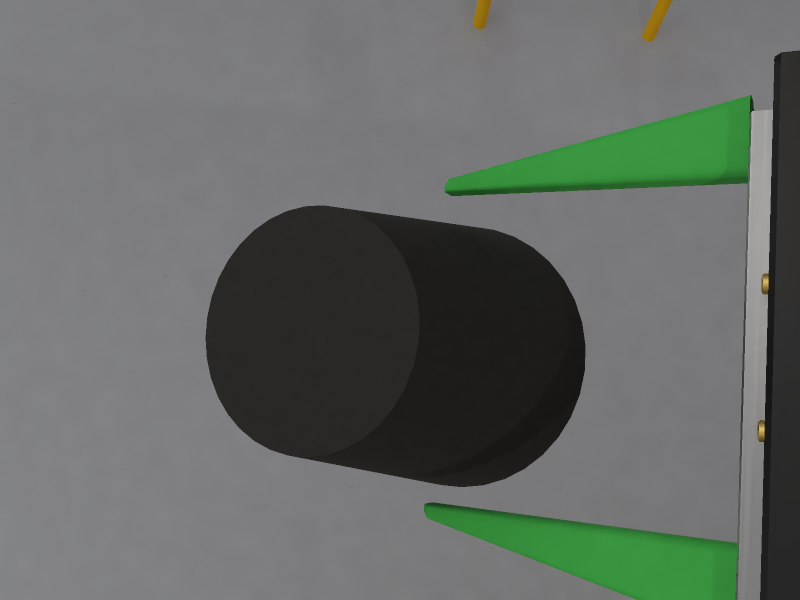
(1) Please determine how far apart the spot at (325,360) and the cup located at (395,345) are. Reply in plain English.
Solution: About 1.9cm, straight-line.
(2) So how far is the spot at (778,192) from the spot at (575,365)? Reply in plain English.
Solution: About 9.2cm apart.
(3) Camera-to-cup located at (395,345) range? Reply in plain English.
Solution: Close to 20.6cm.
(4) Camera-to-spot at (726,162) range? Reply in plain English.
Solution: 21.9cm from the camera.
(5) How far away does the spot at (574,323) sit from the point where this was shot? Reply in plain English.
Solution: 27.8cm, roughly.
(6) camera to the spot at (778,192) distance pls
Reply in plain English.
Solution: 20.3cm.
